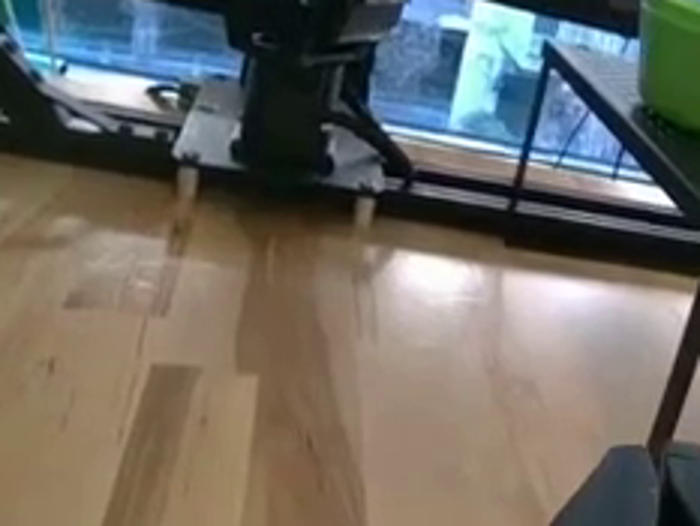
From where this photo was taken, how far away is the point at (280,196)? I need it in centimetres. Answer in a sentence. From the viewpoint of this photo, the point at (280,196) is 65 centimetres away.
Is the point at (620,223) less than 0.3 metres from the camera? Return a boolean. False
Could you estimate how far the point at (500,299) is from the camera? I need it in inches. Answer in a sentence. From where the picture was taken, the point at (500,299) is about 23 inches away.
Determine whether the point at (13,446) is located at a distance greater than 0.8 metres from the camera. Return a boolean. False
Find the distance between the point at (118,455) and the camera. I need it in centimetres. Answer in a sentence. The camera sees the point at (118,455) at a depth of 38 centimetres.
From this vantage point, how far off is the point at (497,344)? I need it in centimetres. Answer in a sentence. From the viewpoint of this photo, the point at (497,344) is 52 centimetres away.
